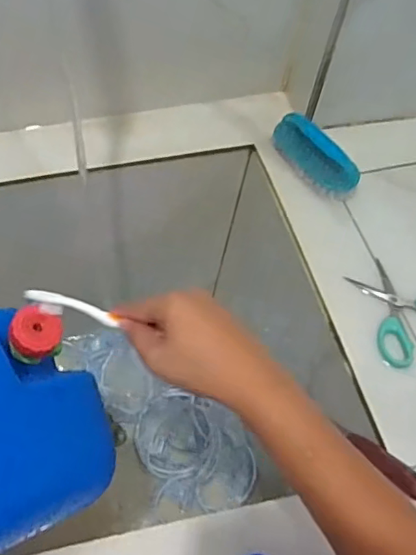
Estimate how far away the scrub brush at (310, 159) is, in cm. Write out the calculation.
Opposite edges: (278, 122), (353, 191)
True size across the line of sight ≈ 11.9 cm
Size in the image = √((353 - 278)² + (191 - 122)²) = 102 px
Focal length ≈ 550 px
Distance from the camera = focal length · true size / size in the image = 550 · 11.9 / 102 = 64.2 cm
